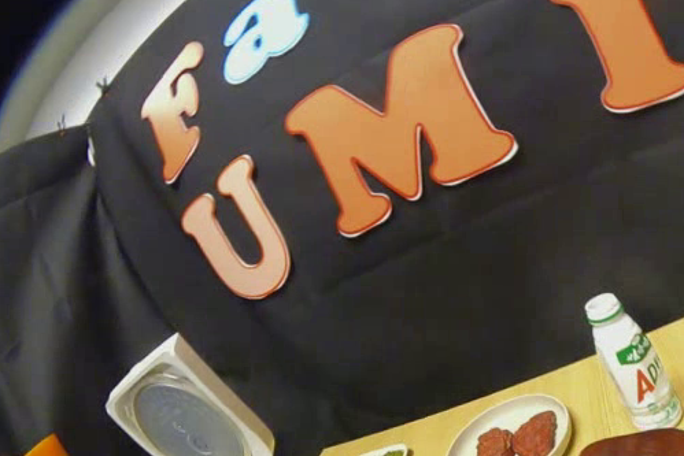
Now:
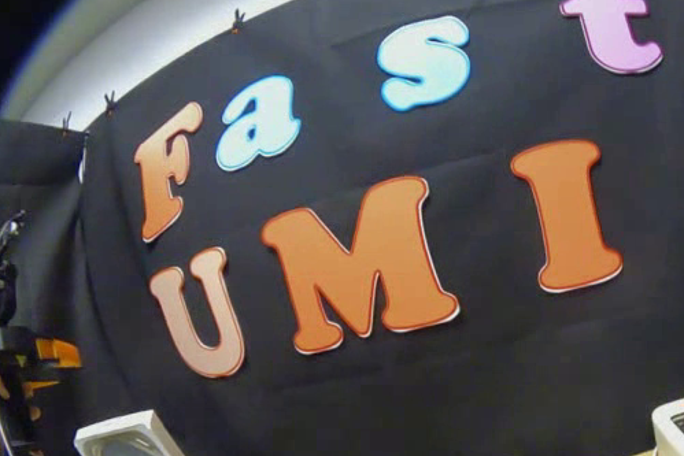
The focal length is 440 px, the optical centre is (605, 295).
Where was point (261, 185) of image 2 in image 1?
[276, 83]
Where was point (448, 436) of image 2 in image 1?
[526, 299]
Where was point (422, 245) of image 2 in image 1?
[464, 87]
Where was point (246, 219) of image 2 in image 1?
[267, 119]
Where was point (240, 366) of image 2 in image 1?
[287, 274]
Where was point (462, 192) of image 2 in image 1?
[499, 30]
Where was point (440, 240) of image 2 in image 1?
[483, 79]
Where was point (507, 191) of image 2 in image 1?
[548, 24]
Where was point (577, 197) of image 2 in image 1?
[630, 16]
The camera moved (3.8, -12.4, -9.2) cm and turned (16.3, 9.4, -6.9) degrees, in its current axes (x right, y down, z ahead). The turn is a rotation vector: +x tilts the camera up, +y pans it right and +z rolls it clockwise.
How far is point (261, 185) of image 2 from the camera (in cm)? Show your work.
Match in image 1: (276, 83)
Lens distortion: too large to triangulate
Depth ≈ 67.6 cm
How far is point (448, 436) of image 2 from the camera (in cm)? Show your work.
Match in image 1: (526, 299)
Lens distortion: too large to triangulate
Depth ≈ 83.7 cm
